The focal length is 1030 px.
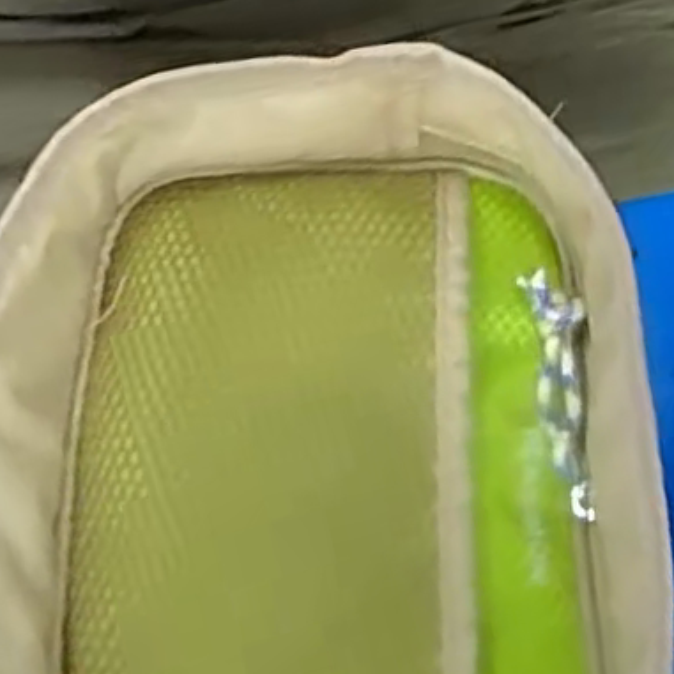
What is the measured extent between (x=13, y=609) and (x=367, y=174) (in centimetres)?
14.3

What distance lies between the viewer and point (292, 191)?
282mm

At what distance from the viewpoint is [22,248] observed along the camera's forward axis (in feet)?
0.839

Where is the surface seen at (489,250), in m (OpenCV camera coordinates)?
(0.041, -0.023, 0.276)

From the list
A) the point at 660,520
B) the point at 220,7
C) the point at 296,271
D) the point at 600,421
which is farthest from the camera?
the point at 220,7

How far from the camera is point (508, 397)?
261mm

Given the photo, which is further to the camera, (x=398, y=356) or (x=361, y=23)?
(x=361, y=23)

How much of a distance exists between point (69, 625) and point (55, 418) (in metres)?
0.052

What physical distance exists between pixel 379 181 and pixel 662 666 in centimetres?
14.6

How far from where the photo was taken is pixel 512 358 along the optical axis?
26.3 centimetres

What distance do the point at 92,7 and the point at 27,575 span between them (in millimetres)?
197

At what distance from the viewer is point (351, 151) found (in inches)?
11.17

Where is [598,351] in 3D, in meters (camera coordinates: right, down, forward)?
(0.063, 0.003, 0.240)

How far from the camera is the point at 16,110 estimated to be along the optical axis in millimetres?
381

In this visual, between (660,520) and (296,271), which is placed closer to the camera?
(660,520)

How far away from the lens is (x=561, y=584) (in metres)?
0.246

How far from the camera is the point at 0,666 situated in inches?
9.18

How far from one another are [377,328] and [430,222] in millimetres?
32

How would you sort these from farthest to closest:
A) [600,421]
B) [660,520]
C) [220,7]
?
1. [220,7]
2. [600,421]
3. [660,520]

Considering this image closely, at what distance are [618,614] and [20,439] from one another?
0.485ft

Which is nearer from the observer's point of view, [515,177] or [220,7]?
[515,177]

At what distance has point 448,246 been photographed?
0.266m

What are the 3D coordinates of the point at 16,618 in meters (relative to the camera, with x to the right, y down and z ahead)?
(-0.073, 0.065, 0.241)
